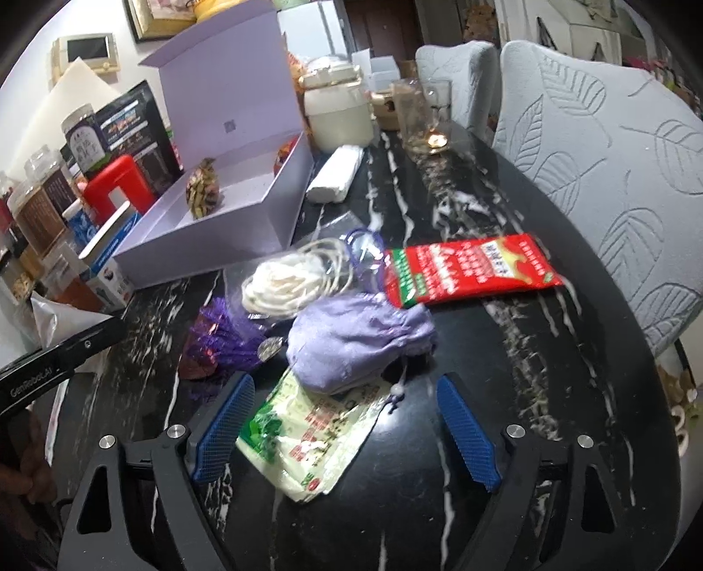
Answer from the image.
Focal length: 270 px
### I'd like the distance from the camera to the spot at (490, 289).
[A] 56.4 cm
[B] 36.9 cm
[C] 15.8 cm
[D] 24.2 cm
C

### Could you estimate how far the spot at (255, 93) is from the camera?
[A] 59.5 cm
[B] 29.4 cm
B

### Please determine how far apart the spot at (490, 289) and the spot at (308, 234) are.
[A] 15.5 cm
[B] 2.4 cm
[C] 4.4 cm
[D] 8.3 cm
A

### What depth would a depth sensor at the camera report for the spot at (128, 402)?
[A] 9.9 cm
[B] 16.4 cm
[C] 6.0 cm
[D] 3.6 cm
B

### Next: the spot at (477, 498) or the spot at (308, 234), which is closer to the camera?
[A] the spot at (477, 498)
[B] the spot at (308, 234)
A

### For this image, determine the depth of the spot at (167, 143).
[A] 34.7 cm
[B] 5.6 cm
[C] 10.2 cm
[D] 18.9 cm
A

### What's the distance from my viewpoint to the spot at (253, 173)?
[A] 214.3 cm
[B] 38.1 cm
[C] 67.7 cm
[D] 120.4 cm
B

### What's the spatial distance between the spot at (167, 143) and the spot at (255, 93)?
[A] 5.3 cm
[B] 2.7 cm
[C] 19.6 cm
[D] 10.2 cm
C

